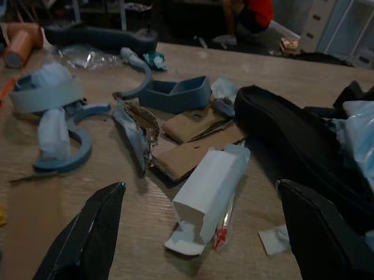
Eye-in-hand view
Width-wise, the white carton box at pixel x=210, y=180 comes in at 3.9 centimeters.
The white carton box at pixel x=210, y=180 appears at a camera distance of 22.3 centimeters.
